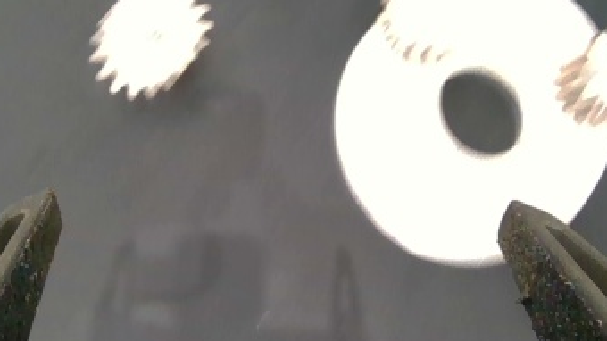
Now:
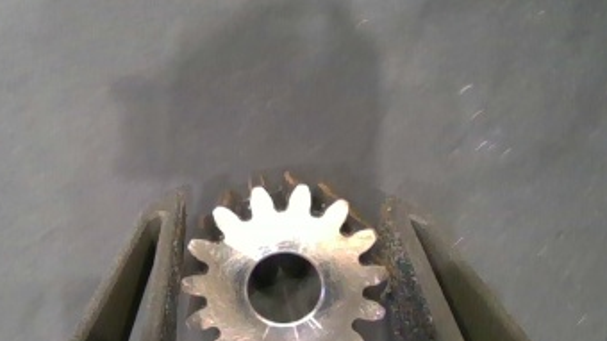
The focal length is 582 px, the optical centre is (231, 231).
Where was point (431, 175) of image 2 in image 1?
[214, 52]
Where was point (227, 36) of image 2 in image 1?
[98, 9]
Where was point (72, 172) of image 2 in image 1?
[35, 90]
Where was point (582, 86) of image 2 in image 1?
out of view
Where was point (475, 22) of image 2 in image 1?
out of view
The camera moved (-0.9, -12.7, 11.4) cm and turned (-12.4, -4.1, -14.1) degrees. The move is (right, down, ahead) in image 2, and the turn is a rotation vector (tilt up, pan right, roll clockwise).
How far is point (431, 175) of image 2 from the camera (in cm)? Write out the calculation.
Same point in image 1: (214, 52)
Lens distortion: small
With the camera's turn undone = (214, 52) rotated by (12.4, 4.1, 14.1) degrees = (321, -91)
Disparity in y = -91 - 175 = -266 px
Pixels from centre = -91 - 231 = -322 px
Depth = (focal length × move down - pixels from centre × move ahead) / disparity = (582 × (-12.7) - (-322) × 11.4) / (-266) = (-7391.4 - (-3670.8)) / (-266) = -3720.6 / (-266) = 14.0 cm
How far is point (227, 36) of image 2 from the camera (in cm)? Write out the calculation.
Same point in image 1: (98, 9)
Lens distortion: small
With the camera's turn undone = (98, 9) rotated by (12.4, 4.1, 14.1) degrees = (208, -171)
Disparity in y = -171 - 36 = -207 px
Pixels from centre = -171 - 231 = -402 px
Depth = (focal length × move down - pixels from centre × move ahead) / disparity = (582 × (-12.7) - (-402) × 11.4) / (-207) = (-7391.4 - (-4582.8)) / (-207) = -2808.6 / (-207) = 13.6 cm
